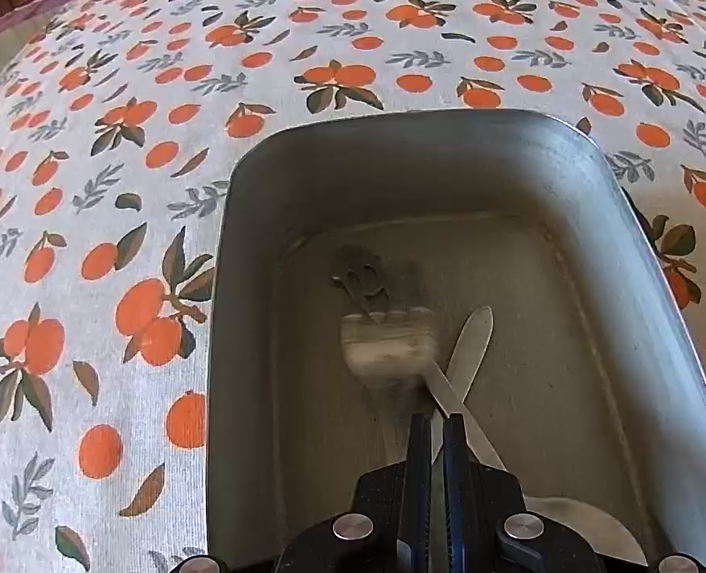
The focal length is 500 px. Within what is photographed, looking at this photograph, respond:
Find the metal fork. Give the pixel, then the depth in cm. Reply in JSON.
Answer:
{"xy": [395, 351], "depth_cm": 15.3}

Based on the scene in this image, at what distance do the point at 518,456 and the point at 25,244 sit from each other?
26.3 cm

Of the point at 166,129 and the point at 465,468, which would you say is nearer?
the point at 465,468

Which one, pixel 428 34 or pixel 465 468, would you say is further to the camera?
pixel 428 34

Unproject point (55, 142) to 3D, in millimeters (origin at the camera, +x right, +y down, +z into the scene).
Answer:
(-208, -98, 285)

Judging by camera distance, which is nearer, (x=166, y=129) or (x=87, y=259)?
(x=87, y=259)

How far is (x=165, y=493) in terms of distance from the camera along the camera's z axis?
15.0cm

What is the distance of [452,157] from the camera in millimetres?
175

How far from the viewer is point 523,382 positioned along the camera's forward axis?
15.8 cm

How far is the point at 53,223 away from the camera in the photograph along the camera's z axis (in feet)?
0.775

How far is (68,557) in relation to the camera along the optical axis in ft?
0.452

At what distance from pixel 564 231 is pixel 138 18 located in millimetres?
437

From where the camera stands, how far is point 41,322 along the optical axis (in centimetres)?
19.9

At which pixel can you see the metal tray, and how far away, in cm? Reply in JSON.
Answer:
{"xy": [672, 339], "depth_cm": 11.0}

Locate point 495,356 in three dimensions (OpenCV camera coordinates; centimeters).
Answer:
(4.9, 2.4, 16.4)

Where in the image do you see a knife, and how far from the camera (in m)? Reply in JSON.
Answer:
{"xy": [469, 343], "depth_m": 0.167}

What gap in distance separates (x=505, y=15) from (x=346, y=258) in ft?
0.836

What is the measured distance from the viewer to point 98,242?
0.729 ft

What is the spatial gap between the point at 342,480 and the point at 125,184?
0.192 metres

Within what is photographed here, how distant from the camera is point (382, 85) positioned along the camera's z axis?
268 millimetres
